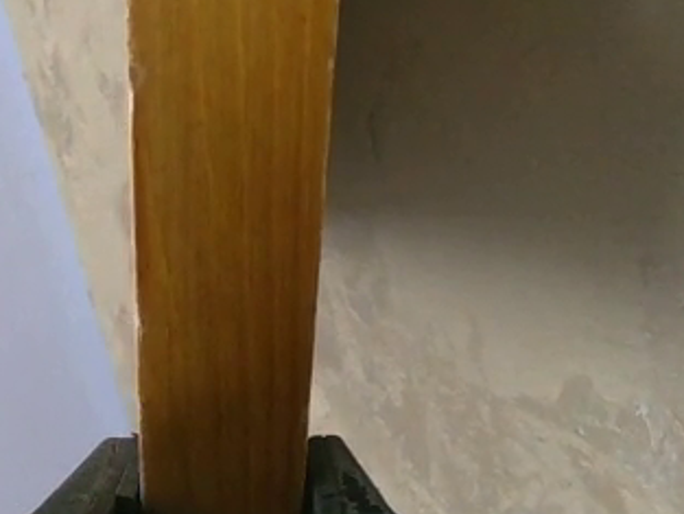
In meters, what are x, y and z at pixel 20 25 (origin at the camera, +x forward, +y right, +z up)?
(0.578, -0.200, 0.143)

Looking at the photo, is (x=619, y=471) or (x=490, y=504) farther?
(x=490, y=504)

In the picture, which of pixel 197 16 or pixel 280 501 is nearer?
pixel 197 16

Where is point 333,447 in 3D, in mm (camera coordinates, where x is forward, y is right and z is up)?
(138, -1, -28)

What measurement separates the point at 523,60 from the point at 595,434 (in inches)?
4.66

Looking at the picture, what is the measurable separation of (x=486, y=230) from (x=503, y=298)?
0.077ft

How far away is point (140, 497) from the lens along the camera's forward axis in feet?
0.384

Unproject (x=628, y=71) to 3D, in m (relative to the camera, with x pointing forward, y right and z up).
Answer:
(0.263, 0.077, 0.050)

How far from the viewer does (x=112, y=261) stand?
1.830 feet

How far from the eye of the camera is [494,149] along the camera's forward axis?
306 millimetres

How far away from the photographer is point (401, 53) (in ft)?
1.081

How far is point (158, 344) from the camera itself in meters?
0.104

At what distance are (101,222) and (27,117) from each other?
0.403 feet

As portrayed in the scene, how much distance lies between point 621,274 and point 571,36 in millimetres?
70

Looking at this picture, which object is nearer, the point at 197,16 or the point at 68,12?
the point at 197,16

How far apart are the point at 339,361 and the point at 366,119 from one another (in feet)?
0.353

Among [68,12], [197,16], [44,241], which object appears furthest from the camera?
[44,241]

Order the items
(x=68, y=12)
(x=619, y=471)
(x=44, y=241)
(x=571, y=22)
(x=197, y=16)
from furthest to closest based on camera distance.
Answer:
(x=44, y=241) → (x=68, y=12) → (x=619, y=471) → (x=571, y=22) → (x=197, y=16)

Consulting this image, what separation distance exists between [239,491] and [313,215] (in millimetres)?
36

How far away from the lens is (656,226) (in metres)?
0.267

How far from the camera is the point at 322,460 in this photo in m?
0.130

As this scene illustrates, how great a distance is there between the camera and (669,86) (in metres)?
0.255

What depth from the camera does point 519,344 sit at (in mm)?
318
